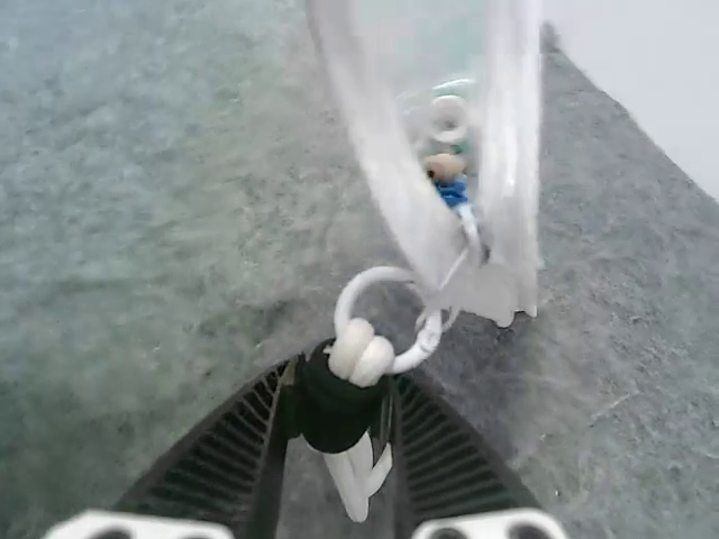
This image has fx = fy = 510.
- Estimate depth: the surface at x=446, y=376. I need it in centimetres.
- About 22.8 centimetres
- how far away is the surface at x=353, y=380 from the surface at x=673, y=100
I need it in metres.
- About 0.350 metres
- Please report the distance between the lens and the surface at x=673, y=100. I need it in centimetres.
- About 35.3 centimetres
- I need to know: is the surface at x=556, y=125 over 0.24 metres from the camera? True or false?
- True
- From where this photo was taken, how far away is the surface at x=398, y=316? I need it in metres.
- About 0.236 metres
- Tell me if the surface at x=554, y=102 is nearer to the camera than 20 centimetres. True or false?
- False
